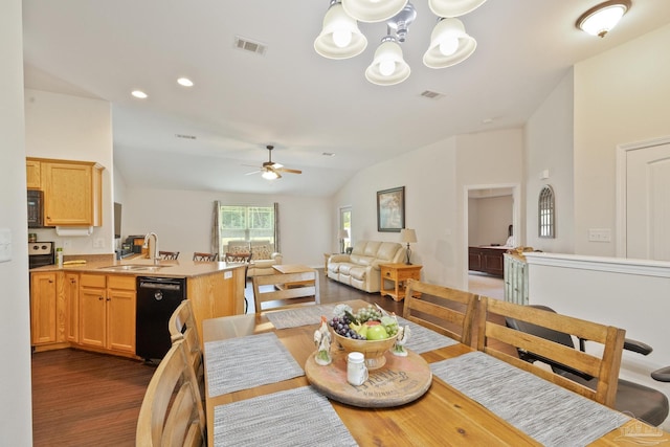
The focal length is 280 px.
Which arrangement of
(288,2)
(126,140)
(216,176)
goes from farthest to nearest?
(216,176) → (126,140) → (288,2)

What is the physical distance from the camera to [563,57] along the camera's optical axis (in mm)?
2725

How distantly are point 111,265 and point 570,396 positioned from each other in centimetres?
408

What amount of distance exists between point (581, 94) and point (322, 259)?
294 inches

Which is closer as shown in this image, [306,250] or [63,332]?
[63,332]

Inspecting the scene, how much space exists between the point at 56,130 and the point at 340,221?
6.82m

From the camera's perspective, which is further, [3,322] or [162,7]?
[162,7]

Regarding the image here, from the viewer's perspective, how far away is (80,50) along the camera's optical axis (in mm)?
2588

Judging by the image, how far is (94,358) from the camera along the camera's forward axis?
9.42 feet

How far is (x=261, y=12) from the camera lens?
208 centimetres

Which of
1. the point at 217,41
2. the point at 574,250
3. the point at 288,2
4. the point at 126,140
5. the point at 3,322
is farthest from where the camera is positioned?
the point at 126,140

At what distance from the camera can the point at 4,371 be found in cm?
120

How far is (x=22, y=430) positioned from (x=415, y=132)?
5109 millimetres

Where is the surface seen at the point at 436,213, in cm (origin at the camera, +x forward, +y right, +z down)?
(531, 190, -20)

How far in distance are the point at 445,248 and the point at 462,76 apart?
2978 mm

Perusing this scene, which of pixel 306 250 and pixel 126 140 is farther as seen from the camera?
pixel 306 250

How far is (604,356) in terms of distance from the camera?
968mm

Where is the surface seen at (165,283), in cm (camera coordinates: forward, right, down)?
(267, -160, 56)

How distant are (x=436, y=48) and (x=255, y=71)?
1.91m

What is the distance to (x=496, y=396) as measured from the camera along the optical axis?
0.91m

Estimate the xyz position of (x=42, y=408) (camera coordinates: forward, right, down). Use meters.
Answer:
(2.06, -2.13, 1.35)

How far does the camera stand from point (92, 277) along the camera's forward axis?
2904 millimetres

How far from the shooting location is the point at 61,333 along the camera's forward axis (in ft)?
9.93
